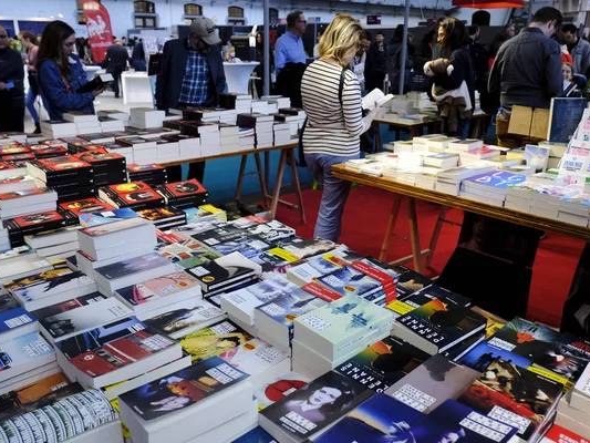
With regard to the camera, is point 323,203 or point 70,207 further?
point 323,203

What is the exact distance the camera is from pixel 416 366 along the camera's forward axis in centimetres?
129

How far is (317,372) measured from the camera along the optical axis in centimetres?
131

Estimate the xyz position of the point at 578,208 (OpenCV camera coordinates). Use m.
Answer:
(1.21, -0.05, 2.12)

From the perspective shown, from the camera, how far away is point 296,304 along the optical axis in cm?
151

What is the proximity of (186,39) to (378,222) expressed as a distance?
2.31m

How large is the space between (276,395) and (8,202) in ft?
5.21

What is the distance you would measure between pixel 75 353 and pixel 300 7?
2632 cm

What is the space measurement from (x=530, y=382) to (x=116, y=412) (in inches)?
38.5

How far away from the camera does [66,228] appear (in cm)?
216

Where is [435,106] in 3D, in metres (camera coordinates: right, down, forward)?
(1.74, -1.42, 6.18)

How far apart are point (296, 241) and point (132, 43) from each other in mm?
15792

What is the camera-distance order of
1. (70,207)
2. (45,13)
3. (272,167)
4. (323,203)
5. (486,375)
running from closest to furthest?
1. (486,375)
2. (70,207)
3. (323,203)
4. (272,167)
5. (45,13)

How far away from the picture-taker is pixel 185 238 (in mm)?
2183

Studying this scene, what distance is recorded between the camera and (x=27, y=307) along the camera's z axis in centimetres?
155

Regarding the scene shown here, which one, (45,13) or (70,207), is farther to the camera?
(45,13)

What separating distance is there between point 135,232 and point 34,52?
7.21 m

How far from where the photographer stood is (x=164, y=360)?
130 centimetres

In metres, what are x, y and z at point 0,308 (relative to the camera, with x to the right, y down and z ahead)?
(-0.91, 0.27, 1.55)

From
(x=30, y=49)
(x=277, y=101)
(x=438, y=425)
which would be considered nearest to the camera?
(x=438, y=425)

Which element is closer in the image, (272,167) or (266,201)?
(266,201)

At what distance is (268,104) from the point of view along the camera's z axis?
448 centimetres

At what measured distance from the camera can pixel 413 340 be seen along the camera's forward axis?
4.62 feet
